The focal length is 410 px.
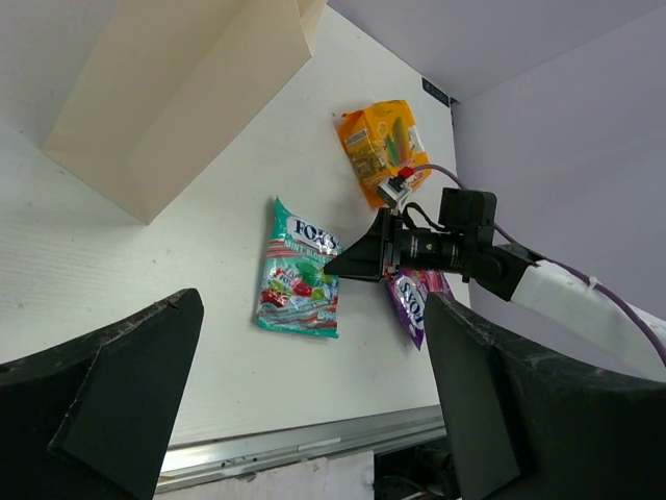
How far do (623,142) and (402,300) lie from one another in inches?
20.41

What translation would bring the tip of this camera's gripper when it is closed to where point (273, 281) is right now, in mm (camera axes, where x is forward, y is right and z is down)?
(365, -60, 18)

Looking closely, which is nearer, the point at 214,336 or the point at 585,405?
the point at 585,405

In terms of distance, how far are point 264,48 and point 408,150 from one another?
51.2 cm

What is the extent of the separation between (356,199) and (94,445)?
621 millimetres

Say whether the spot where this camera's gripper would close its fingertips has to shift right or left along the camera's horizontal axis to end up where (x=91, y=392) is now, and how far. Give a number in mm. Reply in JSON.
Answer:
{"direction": "left", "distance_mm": 42}

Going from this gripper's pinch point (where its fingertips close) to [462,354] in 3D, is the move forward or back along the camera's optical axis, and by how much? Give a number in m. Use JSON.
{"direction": "back", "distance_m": 0.042}

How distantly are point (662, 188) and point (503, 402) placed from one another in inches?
32.92

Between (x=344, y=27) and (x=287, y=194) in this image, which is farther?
(x=344, y=27)

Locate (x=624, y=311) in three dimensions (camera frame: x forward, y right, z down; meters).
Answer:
(0.432, 0.320, 0.062)

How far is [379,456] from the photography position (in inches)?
23.92

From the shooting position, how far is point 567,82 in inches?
32.92

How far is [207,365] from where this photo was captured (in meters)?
0.460

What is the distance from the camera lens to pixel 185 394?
43.7cm

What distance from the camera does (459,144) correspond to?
1003 mm

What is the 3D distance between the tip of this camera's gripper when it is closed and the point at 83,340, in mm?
74

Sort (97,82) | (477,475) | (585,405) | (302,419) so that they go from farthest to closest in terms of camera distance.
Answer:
(302,419), (97,82), (477,475), (585,405)

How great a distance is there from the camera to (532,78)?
891mm

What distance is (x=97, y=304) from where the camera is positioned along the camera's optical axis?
1.300 feet

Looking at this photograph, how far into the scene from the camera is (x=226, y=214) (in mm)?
511

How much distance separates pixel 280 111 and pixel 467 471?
575mm

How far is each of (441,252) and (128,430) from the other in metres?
0.511

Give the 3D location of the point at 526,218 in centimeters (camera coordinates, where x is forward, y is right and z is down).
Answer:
(86.0, 42.5, -7.6)

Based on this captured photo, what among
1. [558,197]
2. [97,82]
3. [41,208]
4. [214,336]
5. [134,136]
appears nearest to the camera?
[97,82]

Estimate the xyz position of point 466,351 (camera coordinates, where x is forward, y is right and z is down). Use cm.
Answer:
(10.4, 3.6, 2.5)

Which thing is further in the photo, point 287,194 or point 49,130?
point 287,194

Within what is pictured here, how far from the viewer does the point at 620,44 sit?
77.5 centimetres
